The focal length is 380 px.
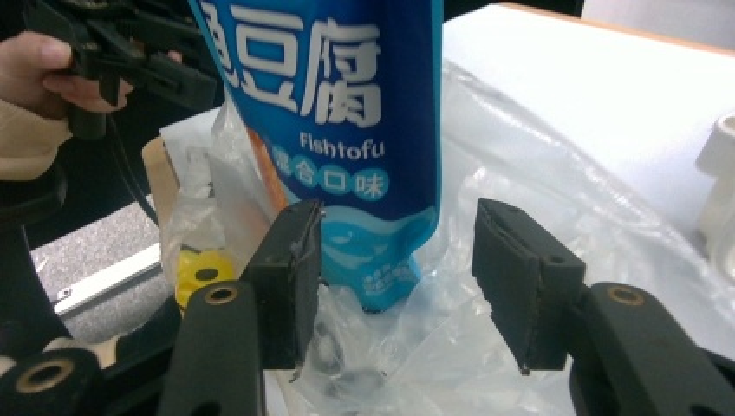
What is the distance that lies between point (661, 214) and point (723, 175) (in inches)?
2.83

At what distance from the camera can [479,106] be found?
1.193 feet

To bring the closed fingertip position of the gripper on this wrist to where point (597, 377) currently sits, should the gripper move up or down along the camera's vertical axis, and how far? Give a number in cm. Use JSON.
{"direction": "down", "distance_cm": 2.1}

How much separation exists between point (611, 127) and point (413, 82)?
268 millimetres

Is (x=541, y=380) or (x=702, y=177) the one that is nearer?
(x=541, y=380)

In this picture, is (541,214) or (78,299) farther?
(78,299)

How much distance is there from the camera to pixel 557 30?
1.522ft

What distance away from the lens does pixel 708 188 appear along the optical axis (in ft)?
0.831

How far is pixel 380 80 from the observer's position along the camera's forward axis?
12.6cm

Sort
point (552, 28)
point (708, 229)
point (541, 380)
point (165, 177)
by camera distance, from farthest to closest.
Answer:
point (552, 28) → point (165, 177) → point (708, 229) → point (541, 380)

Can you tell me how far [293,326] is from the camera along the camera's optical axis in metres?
0.075

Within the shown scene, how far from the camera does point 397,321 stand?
0.214 m

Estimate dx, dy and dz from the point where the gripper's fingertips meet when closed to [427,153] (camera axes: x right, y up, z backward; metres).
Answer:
(0.015, 0.030, -0.035)

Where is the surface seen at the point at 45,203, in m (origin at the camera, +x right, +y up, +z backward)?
(-0.288, 0.005, -0.336)

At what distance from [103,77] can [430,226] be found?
223 mm

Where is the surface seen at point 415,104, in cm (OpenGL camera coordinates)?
(1.7, 3.7, -13.3)

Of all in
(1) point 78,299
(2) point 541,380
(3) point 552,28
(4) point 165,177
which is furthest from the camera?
(1) point 78,299

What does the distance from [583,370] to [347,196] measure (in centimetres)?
10.9

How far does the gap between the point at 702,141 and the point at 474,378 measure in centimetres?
26.5

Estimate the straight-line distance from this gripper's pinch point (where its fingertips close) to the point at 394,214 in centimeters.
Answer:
5.1

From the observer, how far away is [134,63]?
23.0cm

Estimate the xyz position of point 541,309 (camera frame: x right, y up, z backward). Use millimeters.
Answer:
(35, -20, -74)

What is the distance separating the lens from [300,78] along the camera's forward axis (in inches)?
5.33

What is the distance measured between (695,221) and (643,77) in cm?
19.5

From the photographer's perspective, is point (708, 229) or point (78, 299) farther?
point (78, 299)

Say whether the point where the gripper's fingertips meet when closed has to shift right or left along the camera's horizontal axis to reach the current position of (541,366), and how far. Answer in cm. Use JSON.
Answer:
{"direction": "right", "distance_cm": 2.7}

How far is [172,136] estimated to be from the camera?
42.1cm
